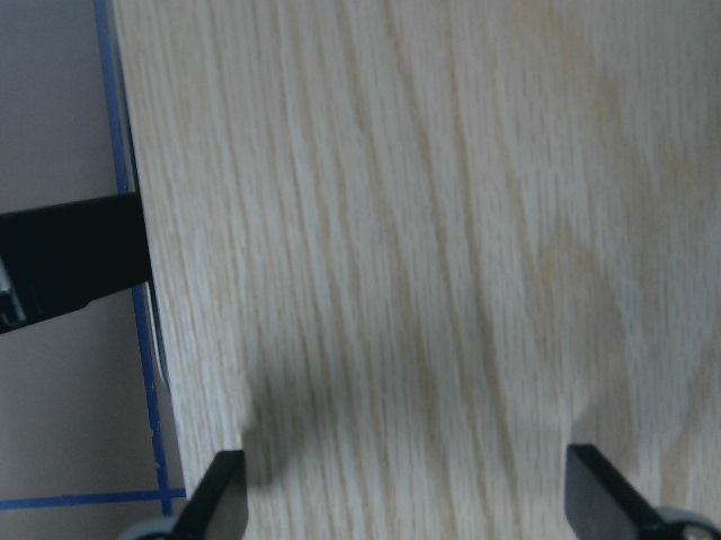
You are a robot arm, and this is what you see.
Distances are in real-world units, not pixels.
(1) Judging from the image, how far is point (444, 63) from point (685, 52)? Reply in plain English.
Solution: Looks like 67 mm.
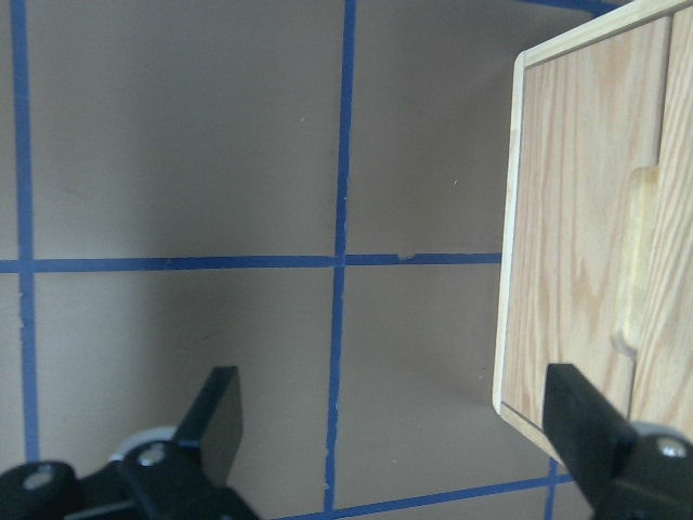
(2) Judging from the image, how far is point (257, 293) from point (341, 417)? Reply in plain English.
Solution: Looks like 139 mm.
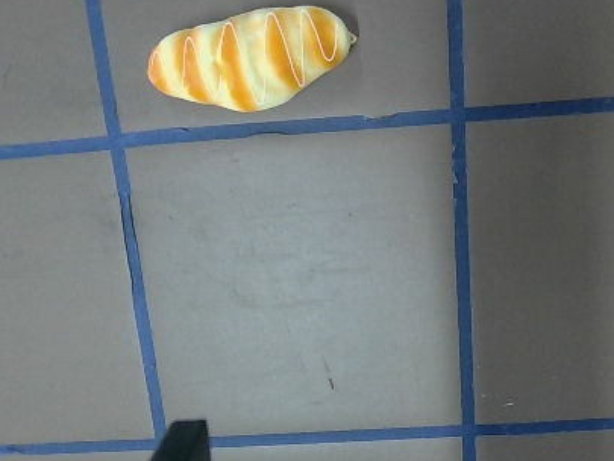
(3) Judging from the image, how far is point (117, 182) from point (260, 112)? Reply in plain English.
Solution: Looks like 116 mm.
